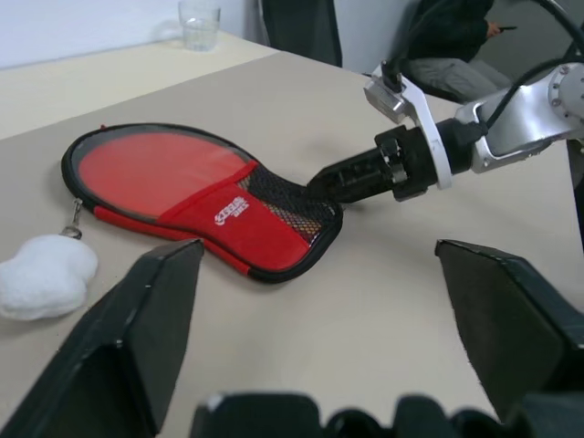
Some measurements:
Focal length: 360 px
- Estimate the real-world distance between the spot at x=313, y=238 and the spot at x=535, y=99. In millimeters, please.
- Around 199 mm, point to point.
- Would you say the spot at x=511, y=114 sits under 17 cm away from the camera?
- no
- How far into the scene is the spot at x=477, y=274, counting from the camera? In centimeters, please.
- Roughly 8.3 cm.
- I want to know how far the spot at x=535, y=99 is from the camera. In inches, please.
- That's 10.5 in.
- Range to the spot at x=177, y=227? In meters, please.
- 0.285 m, roughly.
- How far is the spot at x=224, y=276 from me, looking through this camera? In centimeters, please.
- Estimated at 27.3 cm.
